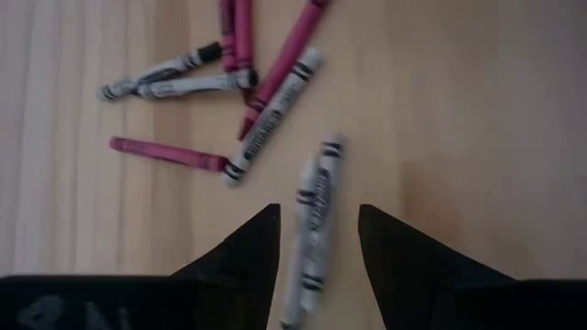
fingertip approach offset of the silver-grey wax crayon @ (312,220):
2 cm
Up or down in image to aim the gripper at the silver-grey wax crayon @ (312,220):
down
